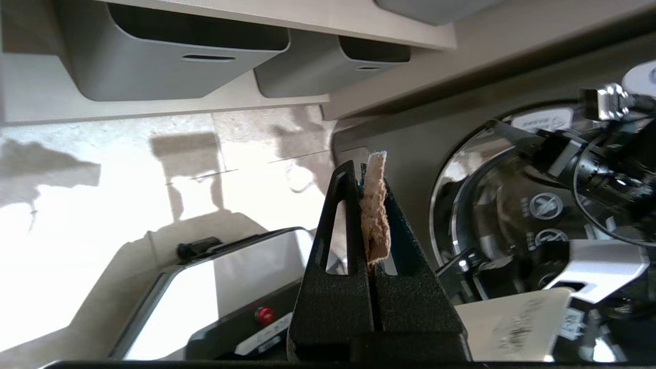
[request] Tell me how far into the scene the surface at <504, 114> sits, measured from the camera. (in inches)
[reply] 27.2 inches.
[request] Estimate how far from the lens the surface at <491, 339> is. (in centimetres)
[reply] 28.7 centimetres.
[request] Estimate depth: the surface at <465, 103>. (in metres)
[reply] 0.759 metres.
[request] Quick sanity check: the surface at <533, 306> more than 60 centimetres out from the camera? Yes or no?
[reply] No.
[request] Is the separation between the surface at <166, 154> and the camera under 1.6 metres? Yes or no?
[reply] Yes.
